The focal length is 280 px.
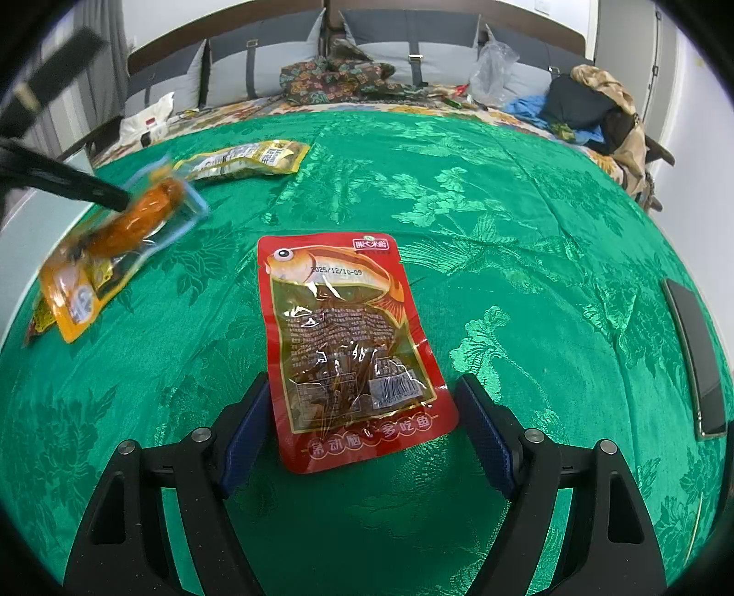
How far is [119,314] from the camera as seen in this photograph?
148 mm

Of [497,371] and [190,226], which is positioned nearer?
[497,371]

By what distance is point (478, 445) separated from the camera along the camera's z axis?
0.279 feet

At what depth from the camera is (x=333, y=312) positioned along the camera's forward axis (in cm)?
12.9

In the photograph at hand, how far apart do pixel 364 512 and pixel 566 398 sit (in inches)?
4.36

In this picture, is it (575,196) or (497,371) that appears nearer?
(497,371)

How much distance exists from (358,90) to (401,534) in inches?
39.07

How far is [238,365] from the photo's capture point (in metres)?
0.13

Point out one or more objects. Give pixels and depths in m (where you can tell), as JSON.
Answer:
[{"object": "red fish snack packet", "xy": [344, 344], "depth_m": 0.121}, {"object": "green cloth", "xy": [505, 229], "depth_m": 0.195}, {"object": "dark phone", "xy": [697, 358]}]

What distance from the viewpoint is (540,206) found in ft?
0.73

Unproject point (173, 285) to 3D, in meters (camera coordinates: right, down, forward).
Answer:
(-0.131, -0.012, 0.164)

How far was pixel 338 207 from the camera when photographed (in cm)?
21.0

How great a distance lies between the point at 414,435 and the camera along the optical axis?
107 mm

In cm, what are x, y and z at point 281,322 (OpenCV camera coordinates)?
(-3.6, 0.8, 12.2)

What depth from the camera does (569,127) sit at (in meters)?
0.67

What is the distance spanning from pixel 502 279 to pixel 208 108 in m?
1.43

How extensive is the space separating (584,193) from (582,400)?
0.945 ft
